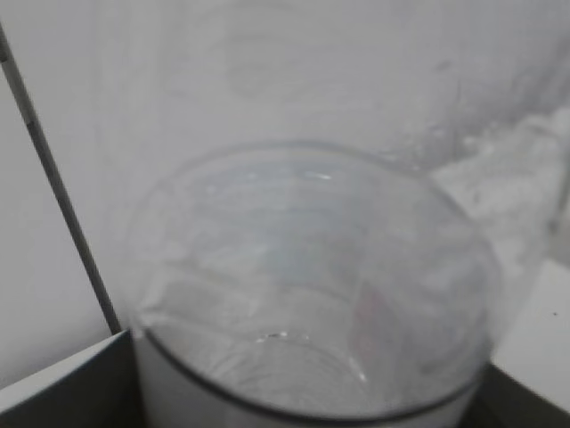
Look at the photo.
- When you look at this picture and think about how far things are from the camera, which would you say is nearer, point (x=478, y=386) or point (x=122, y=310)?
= point (x=478, y=386)
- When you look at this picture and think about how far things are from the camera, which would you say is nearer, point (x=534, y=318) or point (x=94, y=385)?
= point (x=94, y=385)
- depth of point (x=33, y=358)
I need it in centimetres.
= 28.0
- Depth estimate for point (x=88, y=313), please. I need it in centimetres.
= 28.9
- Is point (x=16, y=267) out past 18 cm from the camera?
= Yes
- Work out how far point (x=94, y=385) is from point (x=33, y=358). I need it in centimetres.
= 25.1
